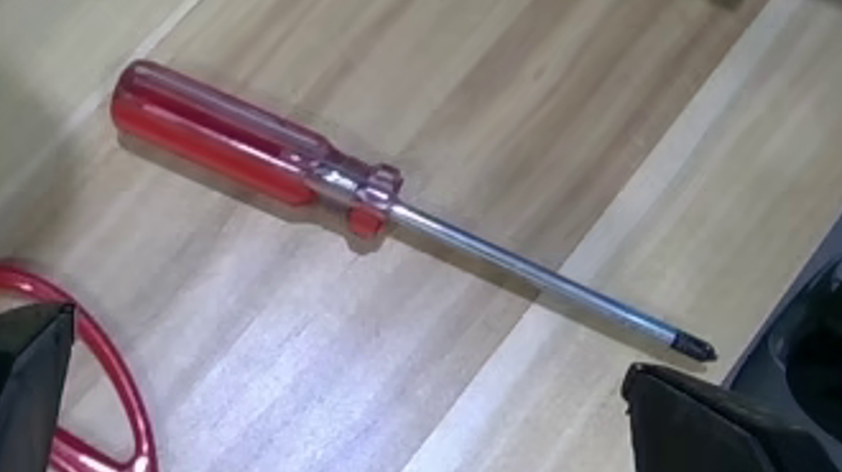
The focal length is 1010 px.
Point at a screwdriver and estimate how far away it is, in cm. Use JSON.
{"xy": [182, 116], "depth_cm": 28.8}
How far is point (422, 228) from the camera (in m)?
0.28
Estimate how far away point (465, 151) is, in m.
0.29
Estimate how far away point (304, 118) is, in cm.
29.5
